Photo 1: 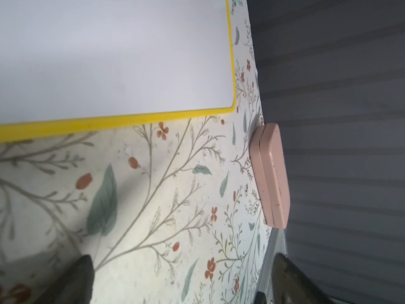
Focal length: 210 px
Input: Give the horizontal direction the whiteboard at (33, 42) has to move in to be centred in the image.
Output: right
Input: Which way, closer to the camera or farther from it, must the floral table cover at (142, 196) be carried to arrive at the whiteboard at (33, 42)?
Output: closer
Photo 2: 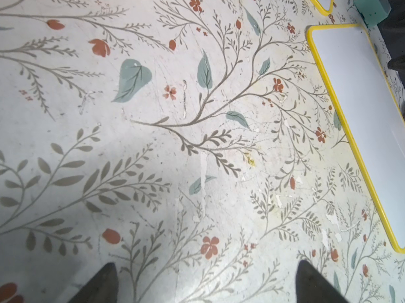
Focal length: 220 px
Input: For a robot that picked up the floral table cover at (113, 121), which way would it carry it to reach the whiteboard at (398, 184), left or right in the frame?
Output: right
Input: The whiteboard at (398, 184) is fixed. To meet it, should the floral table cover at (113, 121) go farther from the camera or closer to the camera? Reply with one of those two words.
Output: farther
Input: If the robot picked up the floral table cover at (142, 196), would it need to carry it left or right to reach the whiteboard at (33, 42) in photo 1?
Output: left
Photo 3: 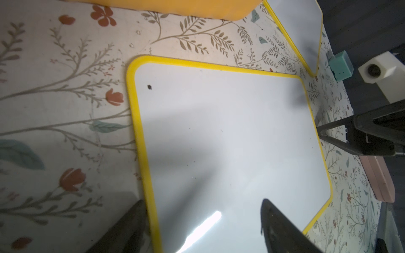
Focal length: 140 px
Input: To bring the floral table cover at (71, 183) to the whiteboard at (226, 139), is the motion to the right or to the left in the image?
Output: right
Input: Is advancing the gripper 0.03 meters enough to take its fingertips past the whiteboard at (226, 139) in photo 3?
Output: no
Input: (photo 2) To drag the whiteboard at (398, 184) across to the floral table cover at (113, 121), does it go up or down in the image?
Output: up
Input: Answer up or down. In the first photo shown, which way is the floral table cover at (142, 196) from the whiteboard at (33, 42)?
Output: down
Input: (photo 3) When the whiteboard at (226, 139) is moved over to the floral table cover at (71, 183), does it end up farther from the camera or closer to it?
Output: closer
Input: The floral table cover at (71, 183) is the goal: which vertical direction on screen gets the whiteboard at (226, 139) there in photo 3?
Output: down
